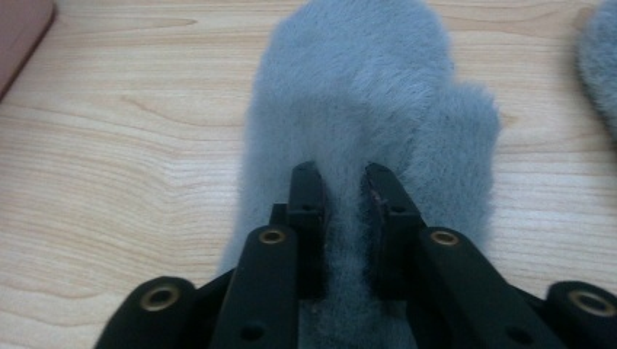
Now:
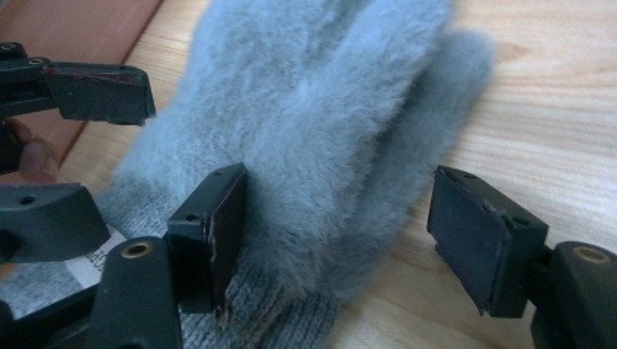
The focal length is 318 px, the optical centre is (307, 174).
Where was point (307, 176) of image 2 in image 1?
moved
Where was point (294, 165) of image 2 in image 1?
moved
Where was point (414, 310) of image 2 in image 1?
out of view
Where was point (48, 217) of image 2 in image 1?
moved
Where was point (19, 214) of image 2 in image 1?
moved
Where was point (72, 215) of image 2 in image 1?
on the gripper
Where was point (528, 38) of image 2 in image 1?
[511, 106]
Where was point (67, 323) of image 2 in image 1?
on the gripper
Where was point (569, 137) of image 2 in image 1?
[587, 201]
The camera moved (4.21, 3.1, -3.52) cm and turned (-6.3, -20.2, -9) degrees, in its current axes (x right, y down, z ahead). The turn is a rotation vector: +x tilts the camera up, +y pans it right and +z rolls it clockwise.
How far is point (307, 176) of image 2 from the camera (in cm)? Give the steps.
Match in image 1: it moved, so can't triangulate
Depth ≈ 10.3 cm
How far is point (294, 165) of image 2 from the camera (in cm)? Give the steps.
Match in image 1: it moved, so can't triangulate
Depth ≈ 10.5 cm
